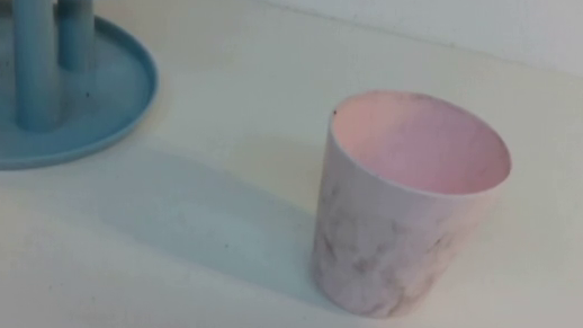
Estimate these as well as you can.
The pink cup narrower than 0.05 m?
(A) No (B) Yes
A
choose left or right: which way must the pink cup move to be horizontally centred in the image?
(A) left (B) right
A
